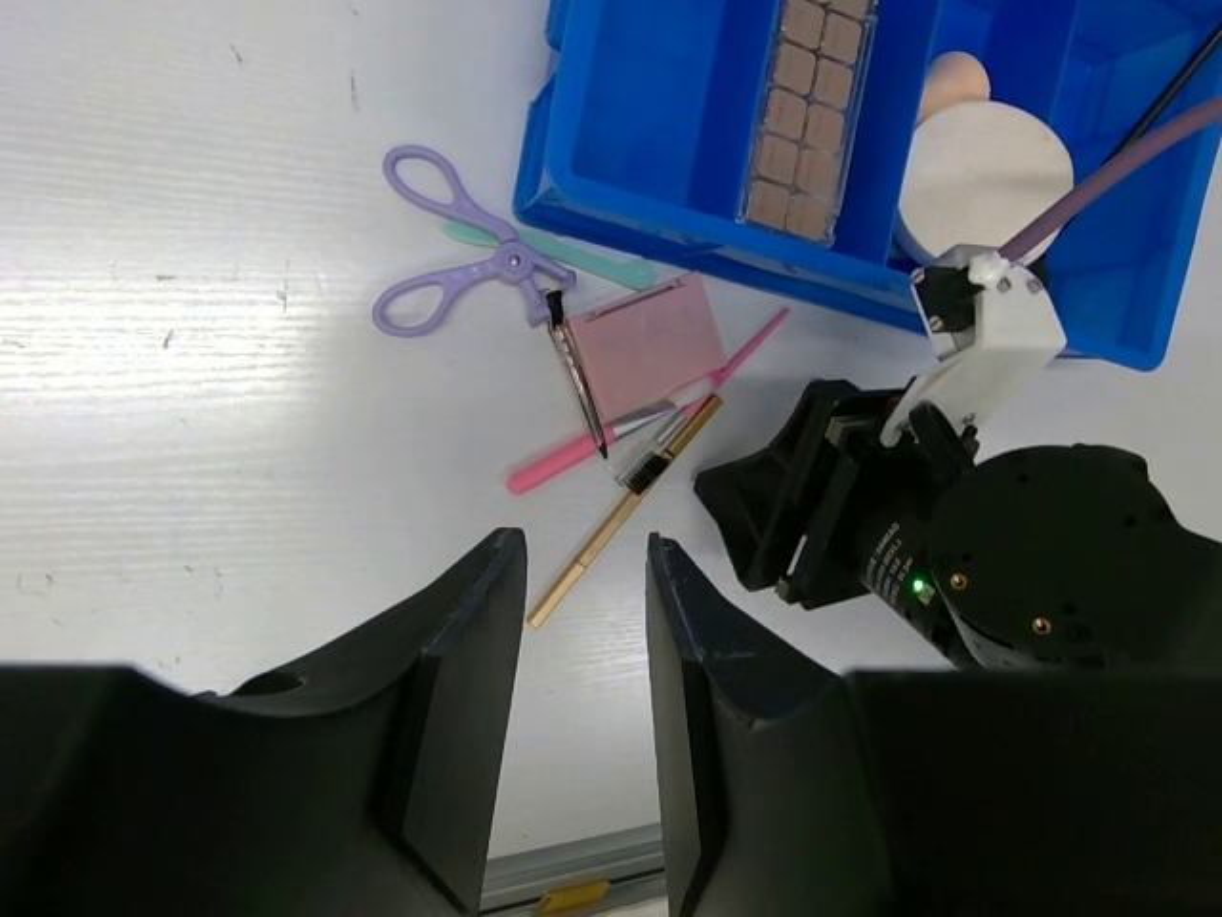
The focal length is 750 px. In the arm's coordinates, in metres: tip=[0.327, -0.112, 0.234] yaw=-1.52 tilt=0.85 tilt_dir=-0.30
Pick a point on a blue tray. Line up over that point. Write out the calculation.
Blue tray: at (646, 109)
Spot straight below the gripper: (435, 455)
Error right in the picture ~ 0.102 m
Error up in the picture ~ 0.167 m
Picture right, in the arm's axes = (cos(yaw), sin(yaw)) = (cos(-1.52), sin(-1.52)) = (0.051, -0.999)
Picture up, in the arm's axes = (-sin(yaw), cos(yaw)) = (0.999, 0.051)
Move = error right * picture right + error up * picture up = 0.102 * (0.051, -0.999) + 0.167 * (0.999, 0.051) = (0.172, -0.093) m
Goal = tip + move = (0.327, -0.112) + (0.172, -0.093) = (0.499, -0.205) m
Distance to move = sqrt(0.172**2 + (-0.093)**2) = 0.196 m
Already lined up (within 0.02 m)? 0.196 >= 0.02, so no
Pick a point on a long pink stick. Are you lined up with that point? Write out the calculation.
Long pink stick: at (579, 447)
Spot straight below the gripper: (435, 455)
Error right in the picture ~ 0.069 m
Error up in the picture ~ 0.002 m
Picture right, in the arm's axes = (cos(yaw), sin(yaw)) = (cos(-1.52), sin(-1.52)) = (0.051, -0.999)
Picture up, in the arm's axes = (-sin(yaw), cos(yaw)) = (0.999, 0.051)
Move = error right * picture right + error up * picture up = 0.069 * (0.051, -0.999) + 0.002 * (0.999, 0.051) = (0.006, -0.069) m
Goal = tip + move = (0.327, -0.112) + (0.006, -0.069) = (0.333, -0.181) m
Distance to move = sqrt(0.006**2 + (-0.069)**2) = 0.069 m
Lined up (within 0.02 m)? 0.069 >= 0.02, so no
